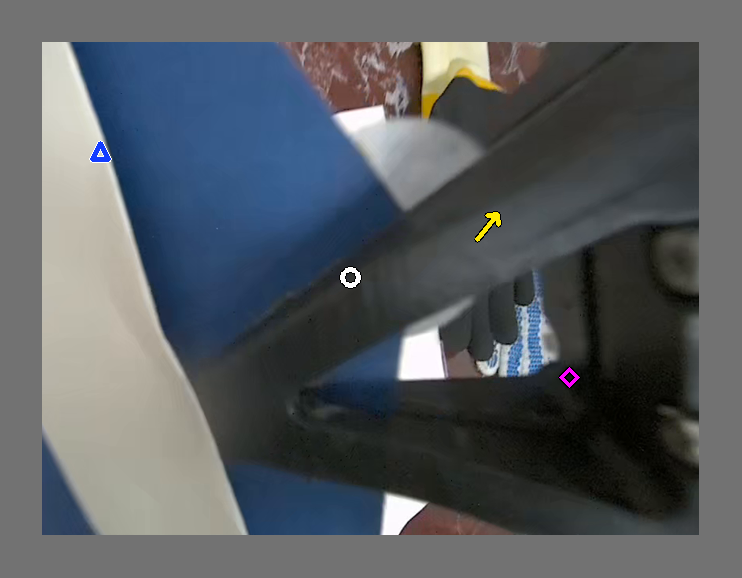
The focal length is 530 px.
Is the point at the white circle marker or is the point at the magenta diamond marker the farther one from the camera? The point at the magenta diamond marker.
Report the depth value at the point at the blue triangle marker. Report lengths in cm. 6.7 cm.
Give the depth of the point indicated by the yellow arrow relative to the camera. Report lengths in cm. 6.6 cm.
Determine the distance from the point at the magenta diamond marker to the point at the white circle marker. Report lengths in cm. 4.7 cm.
